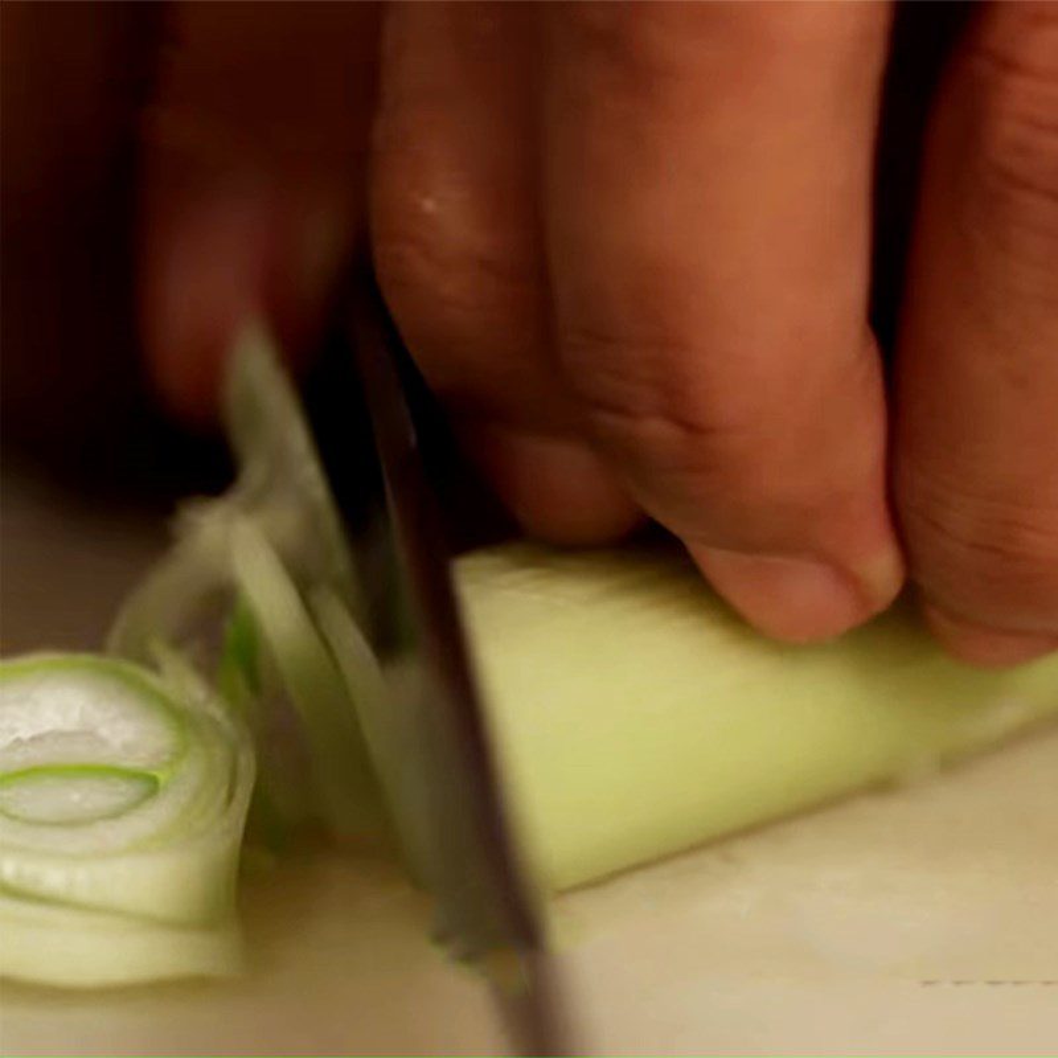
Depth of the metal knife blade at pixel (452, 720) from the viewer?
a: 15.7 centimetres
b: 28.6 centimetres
a
